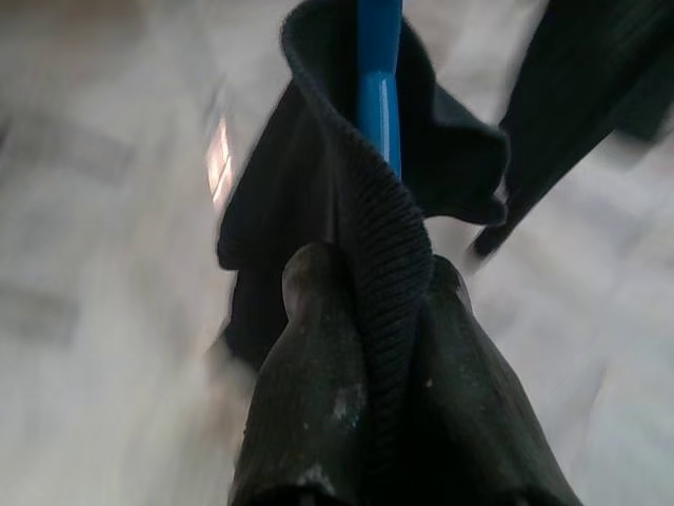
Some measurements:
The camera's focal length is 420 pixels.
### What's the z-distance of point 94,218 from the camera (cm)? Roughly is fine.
91

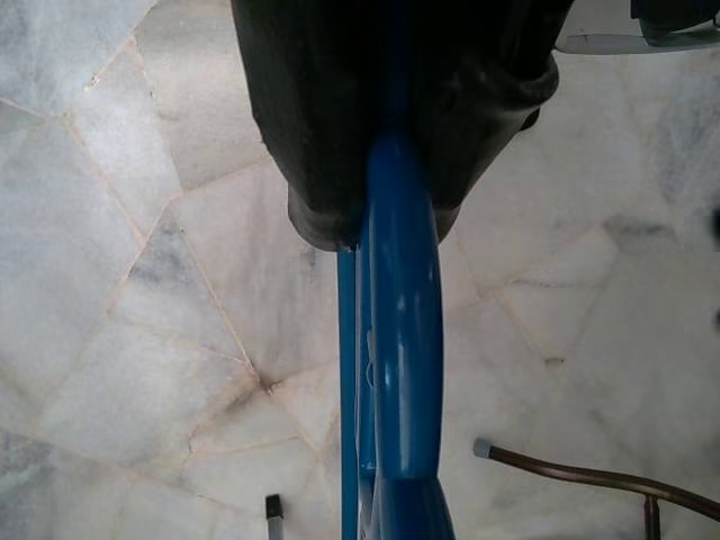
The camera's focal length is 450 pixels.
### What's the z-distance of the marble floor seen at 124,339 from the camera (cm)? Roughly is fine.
65

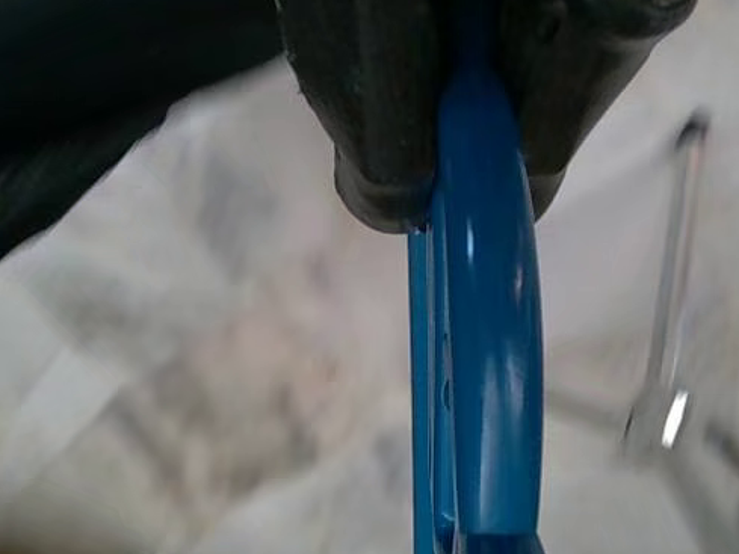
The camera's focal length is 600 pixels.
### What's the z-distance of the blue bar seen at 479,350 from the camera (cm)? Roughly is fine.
6

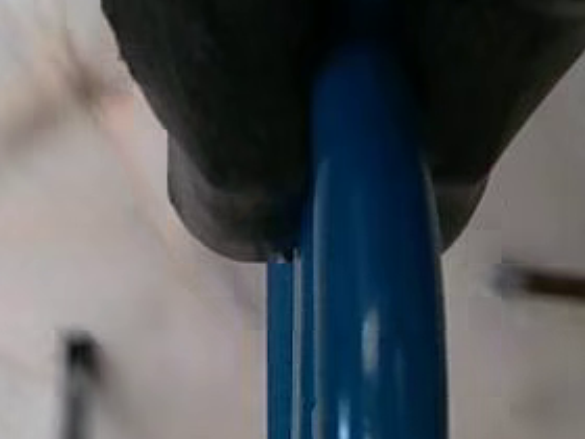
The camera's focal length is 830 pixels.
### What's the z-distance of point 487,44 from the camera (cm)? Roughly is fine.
6

